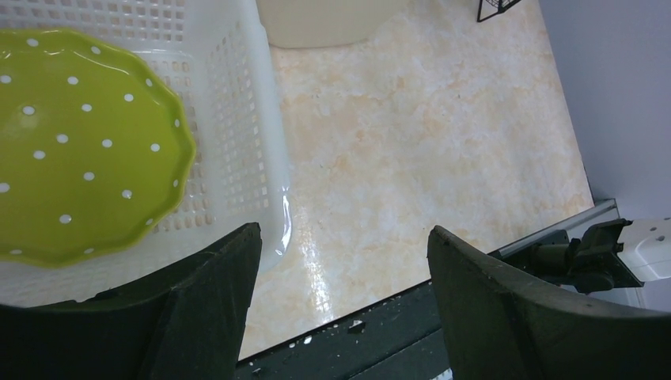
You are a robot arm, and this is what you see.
The sideways correction needed to align the end effector with the green plate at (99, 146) is 8.3 in to the left.
Measured along the approach axis, the fingertips are short of the basket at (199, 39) by 9.8 in.
In this image, the basket sits on the gripper's left.
